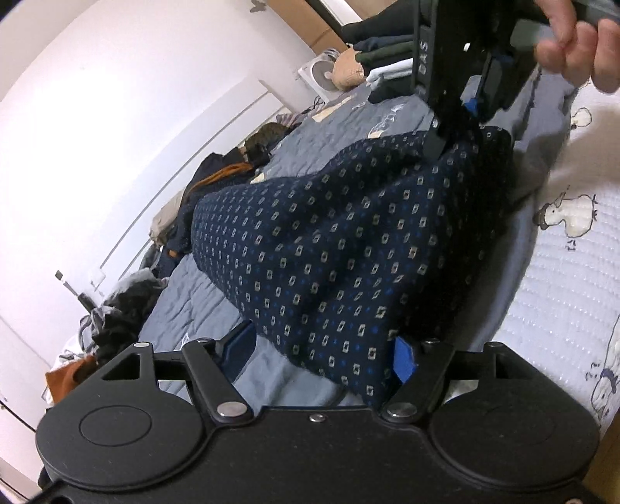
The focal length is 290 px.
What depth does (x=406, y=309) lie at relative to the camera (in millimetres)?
139

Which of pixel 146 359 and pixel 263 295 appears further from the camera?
pixel 263 295

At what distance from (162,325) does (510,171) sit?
64.3cm

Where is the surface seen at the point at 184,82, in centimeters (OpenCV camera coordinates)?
(-94.8, -122.8, 162.2)

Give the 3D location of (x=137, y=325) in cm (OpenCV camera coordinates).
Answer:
(-50.8, 19.6, 68.6)

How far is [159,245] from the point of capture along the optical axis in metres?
1.510

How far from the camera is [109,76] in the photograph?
4.491 feet

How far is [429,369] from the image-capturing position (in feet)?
0.260

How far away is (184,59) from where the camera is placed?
1580mm

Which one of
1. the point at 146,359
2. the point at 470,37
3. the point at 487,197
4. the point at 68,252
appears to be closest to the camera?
the point at 146,359

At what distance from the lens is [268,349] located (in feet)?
0.779

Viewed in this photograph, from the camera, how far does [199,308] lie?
46.2 centimetres

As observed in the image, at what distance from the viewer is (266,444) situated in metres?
0.050

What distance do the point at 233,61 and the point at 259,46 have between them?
0.247 m

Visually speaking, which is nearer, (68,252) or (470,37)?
(470,37)

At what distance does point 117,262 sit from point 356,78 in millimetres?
1944

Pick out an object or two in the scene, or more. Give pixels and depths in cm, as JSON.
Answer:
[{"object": "grey quilt", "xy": [202, 295], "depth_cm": 50.0}]

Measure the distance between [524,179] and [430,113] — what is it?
23.4cm
